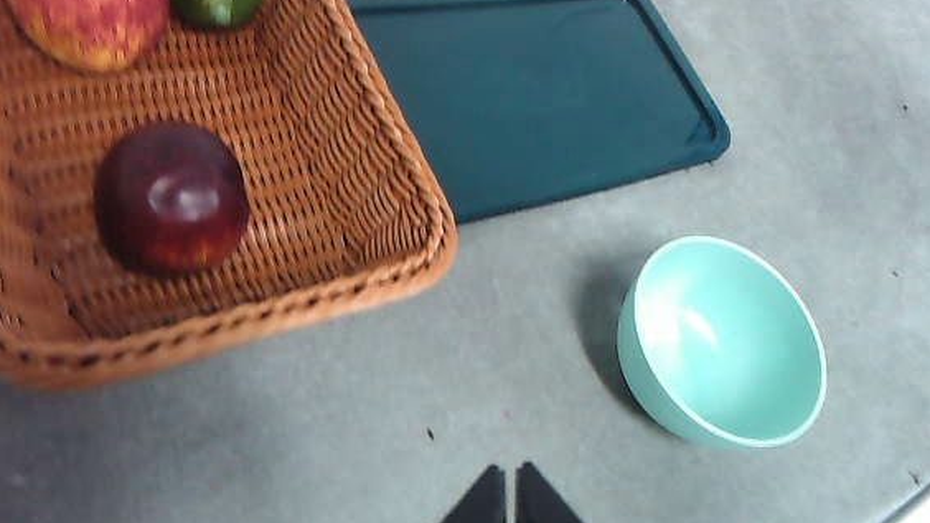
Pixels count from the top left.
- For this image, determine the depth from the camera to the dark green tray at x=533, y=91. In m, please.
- 0.502 m
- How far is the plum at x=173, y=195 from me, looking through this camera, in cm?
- 30.4 cm
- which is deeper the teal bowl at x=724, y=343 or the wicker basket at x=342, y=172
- the teal bowl
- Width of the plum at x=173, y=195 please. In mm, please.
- 61 mm
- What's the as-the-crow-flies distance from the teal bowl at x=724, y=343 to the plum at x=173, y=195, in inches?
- 12.5 in
